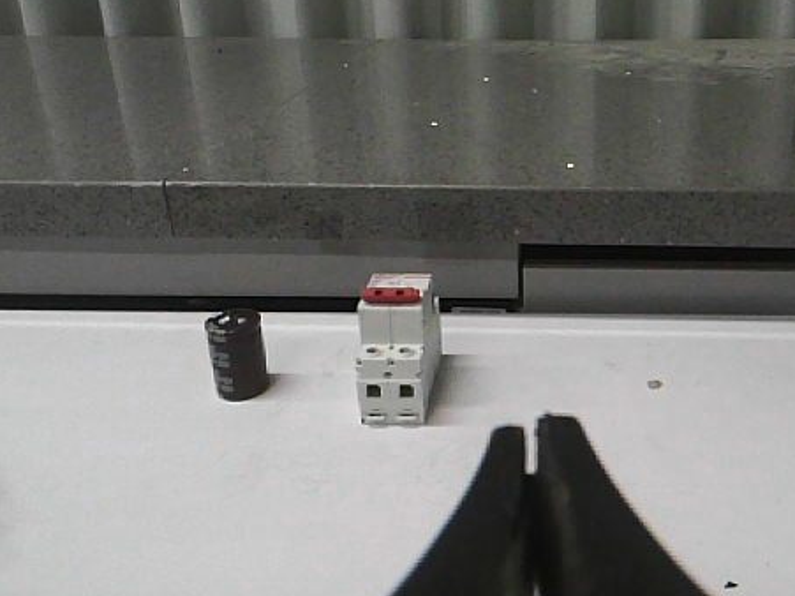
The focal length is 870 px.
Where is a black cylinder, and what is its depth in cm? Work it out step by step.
Pixel: (235, 334)
Edge pixels: (230, 309), (243, 398)
Apparent size = sqrt((243 - 230)^2 + (398 - 309)^2) = 90 px
Physical size: about 5.1 cm
Distance = focal length * physical size / apparent size = 870 * 5.1 / 90 = 49.3 cm
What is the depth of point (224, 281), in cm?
59.7
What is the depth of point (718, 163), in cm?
59.9
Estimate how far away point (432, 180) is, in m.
0.56
